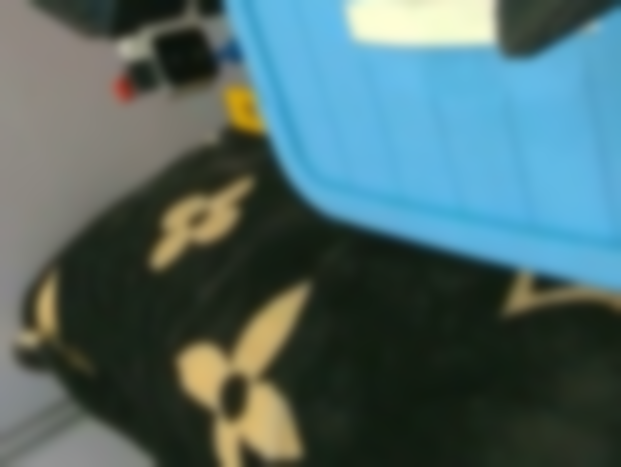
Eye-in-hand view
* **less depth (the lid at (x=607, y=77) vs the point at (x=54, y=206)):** the lid at (x=607, y=77)
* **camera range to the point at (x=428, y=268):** 21 inches
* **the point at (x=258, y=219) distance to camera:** 25 inches
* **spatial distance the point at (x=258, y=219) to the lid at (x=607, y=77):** 16 inches
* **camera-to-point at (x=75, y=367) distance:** 30 inches
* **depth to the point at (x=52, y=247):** 34 inches
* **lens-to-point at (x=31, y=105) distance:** 33 inches
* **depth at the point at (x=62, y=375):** 30 inches
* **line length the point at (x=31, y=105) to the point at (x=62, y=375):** 11 inches
